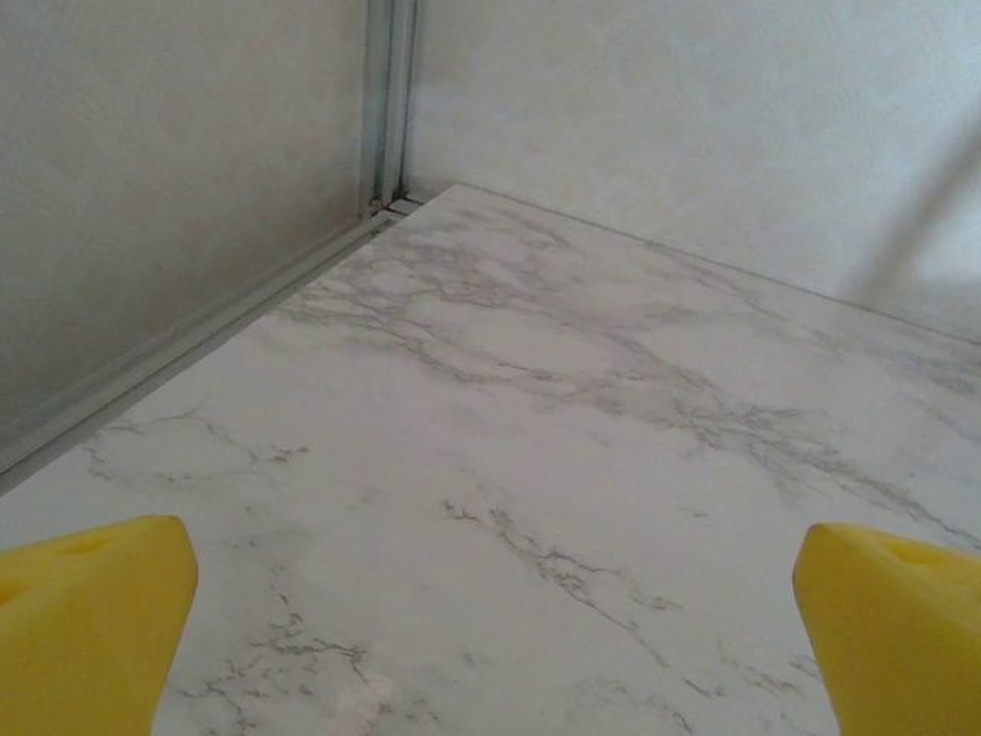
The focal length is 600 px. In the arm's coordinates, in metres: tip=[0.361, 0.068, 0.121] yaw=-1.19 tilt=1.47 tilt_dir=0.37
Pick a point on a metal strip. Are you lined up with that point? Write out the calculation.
Metal strip: at (200, 330)
Going straight down, the gripper lands: below the picture
Gap right in the picture ≈ -0.146 m
Gap up in the picture ≈ 0.214 m
Picture right, in the arm's axes = (cos(yaw), sin(yaw)) = (cos(-1.19), sin(-1.19)) = (0.372, -0.928)
Picture up, in the arm's axes = (-sin(yaw), cos(yaw)) = (0.928, 0.372)
Move = gap right · picture right + gap up · picture up = -0.146 · (0.372, -0.928) + 0.214 · (0.928, 0.372) = (0.144, 0.215) m
Target = tip + move = (0.361, 0.068) + (0.144, 0.215) = (0.505, 0.283) m
Length of the move = √(0.144² + 0.215²) = 0.259 m
Lined up (within 0.02 m)? 0.259 ≥ 0.02, so no
